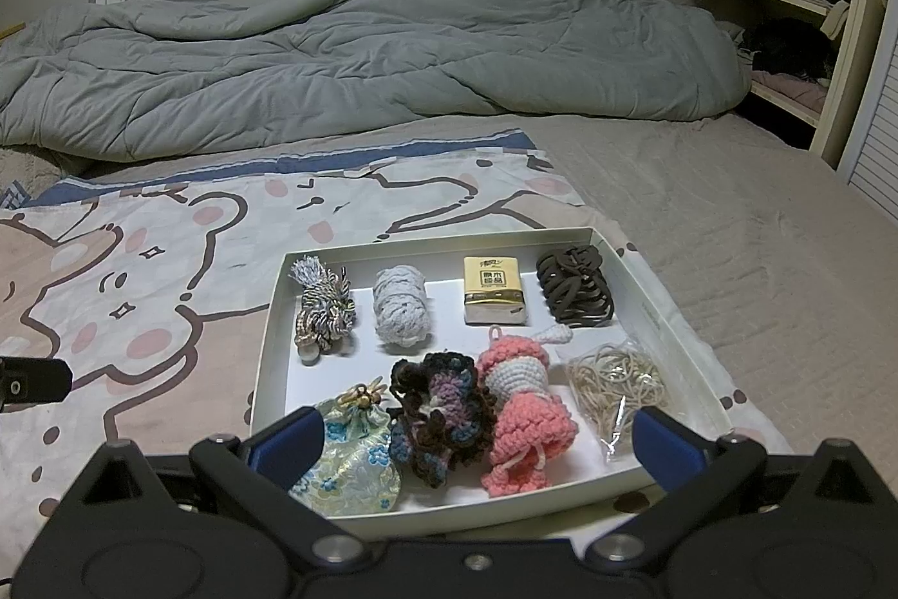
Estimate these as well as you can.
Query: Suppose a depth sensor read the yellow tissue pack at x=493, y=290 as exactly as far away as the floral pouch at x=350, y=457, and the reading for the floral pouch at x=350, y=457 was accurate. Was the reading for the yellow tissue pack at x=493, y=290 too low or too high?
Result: Too low.
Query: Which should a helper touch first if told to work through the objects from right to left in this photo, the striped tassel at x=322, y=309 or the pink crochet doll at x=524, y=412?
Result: The pink crochet doll.
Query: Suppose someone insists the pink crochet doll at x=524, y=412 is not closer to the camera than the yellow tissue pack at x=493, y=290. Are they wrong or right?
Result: Wrong.
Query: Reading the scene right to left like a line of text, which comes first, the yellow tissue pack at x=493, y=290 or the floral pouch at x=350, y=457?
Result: The yellow tissue pack.
